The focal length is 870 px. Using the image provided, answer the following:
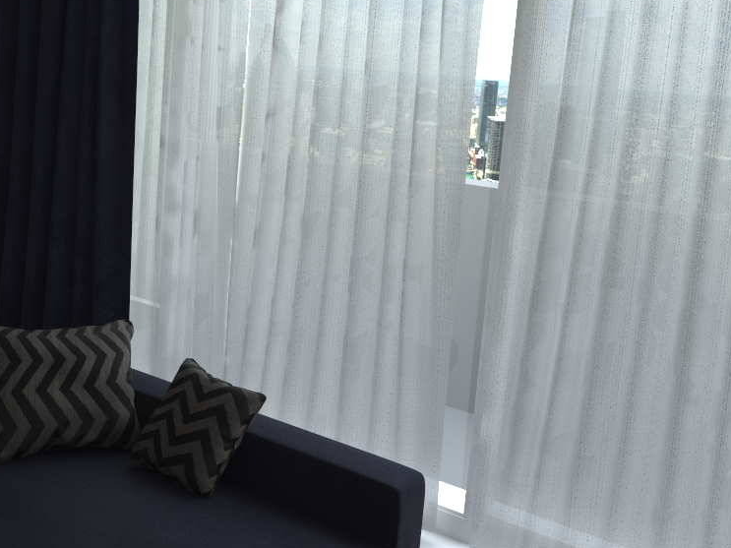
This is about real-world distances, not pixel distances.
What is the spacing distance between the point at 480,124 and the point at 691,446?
133 centimetres

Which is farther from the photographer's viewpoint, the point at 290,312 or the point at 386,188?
the point at 290,312

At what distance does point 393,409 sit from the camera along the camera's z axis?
3.57m

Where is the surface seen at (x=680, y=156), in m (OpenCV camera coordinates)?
(1.01, -0.38, 2.79)

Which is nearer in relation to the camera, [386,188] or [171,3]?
[386,188]

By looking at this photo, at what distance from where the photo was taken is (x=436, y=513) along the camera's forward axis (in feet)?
11.5

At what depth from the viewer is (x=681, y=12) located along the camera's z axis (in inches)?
106

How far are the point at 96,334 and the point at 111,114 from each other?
4.25 ft

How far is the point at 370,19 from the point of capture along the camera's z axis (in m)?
3.31

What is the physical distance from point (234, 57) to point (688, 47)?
1.93 metres

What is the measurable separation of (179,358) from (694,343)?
2.34 metres

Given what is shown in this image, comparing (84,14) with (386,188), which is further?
(84,14)

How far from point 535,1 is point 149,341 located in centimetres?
250

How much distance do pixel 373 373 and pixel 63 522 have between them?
4.36 feet

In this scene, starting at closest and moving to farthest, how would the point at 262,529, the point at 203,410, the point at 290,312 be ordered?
the point at 262,529
the point at 203,410
the point at 290,312

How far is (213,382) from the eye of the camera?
314 centimetres

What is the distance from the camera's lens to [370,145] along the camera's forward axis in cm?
341

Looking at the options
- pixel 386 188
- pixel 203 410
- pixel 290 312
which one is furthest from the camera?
pixel 290 312

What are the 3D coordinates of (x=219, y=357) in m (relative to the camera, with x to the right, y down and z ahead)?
(-0.67, 0.38, 4.01)

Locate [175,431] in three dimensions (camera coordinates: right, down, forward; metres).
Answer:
(-0.66, 0.54, 3.07)

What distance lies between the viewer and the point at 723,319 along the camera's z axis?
2.80m

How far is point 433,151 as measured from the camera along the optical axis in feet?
10.9

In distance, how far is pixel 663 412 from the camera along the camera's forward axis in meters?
2.94
